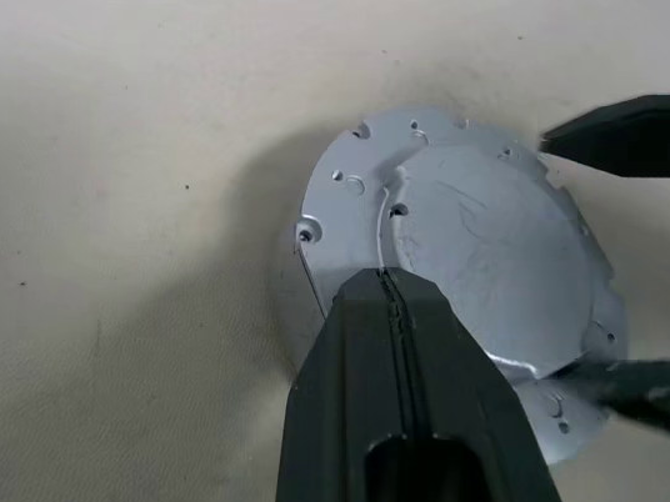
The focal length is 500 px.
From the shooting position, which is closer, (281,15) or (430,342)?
(430,342)

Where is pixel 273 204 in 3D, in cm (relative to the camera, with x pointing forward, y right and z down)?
(14.1, -1.8, -1.3)

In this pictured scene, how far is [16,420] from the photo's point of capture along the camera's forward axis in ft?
0.319

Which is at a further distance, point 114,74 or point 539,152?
point 539,152

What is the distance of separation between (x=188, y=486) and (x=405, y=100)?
0.468 ft

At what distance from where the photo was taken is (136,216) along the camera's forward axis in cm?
12.4

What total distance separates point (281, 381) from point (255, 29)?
0.395 feet

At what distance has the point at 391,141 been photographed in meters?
0.124

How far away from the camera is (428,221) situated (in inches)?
4.51

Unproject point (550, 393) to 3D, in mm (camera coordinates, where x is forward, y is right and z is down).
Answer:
(110, 48, 32)

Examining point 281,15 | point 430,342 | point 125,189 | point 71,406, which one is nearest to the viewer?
point 430,342

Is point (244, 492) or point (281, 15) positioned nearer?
point (244, 492)

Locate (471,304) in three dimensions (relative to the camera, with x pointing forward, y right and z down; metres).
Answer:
(0.110, 0.030, 0.012)

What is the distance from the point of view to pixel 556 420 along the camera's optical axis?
0.351 ft

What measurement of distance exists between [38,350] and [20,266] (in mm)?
20

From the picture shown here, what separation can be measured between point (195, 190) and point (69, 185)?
0.100 ft

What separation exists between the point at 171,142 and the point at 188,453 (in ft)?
0.267

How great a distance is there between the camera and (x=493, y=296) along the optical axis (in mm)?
113

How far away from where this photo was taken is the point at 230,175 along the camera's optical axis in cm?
14.0

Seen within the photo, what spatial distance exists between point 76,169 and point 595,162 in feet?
0.494

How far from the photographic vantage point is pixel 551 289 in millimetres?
119

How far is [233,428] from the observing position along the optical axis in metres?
0.110

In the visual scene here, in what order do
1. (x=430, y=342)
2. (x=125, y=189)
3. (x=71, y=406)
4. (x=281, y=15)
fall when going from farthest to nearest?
(x=281, y=15)
(x=125, y=189)
(x=71, y=406)
(x=430, y=342)
